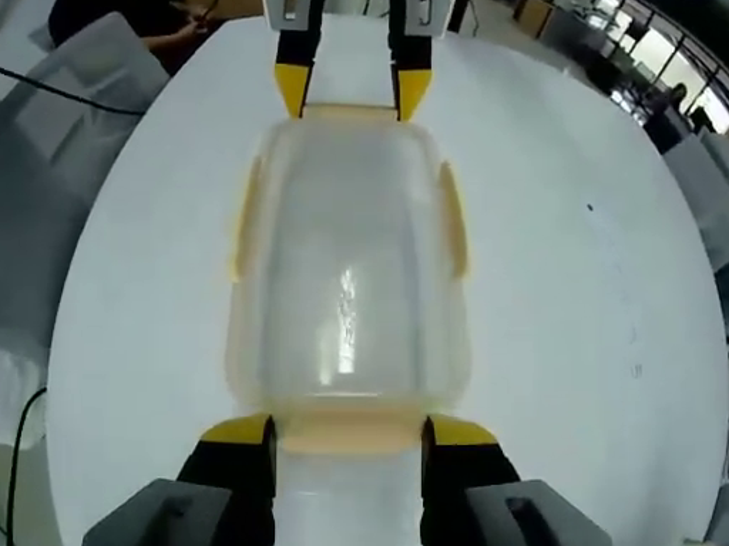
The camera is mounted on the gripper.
Question: Hey, which is nearer the camera, the spot at pixel (148,337) or the spot at pixel (453,172)?
A) the spot at pixel (453,172)
B) the spot at pixel (148,337)
Answer: B)

Question: Looking at this photo, what's the depth of the spot at pixel (231,400)?
A) 8.8 cm
B) 17.6 cm
Answer: B)

Question: Find the real distance, not the image one, between the spot at pixel (316,491) and the spot at pixel (493,378).
A) 15.1 cm
B) 10.1 cm
C) 6.8 cm
Answer: A)

Question: What depth does the camera see the spot at pixel (316,491) at?
A) 15.9 cm
B) 7.7 cm
Answer: A)

Question: What's the depth of the spot at pixel (157,246) in this frame?
A) 21.3 cm
B) 31.9 cm
C) 14.2 cm
Answer: A)

Question: the depth at the spot at pixel (530,242)?
A) 4.3 cm
B) 26.2 cm
C) 7.9 cm
D) 14.4 cm
Answer: B)

Question: Camera distance of the spot at pixel (493,378)?
A) 20.5 cm
B) 11.3 cm
Answer: A)

Question: In the actual world, the spot at pixel (231,400) is how far from the spot at pixel (148,337)?
A) 8.3 cm
B) 5.6 cm
C) 3.8 cm
Answer: A)

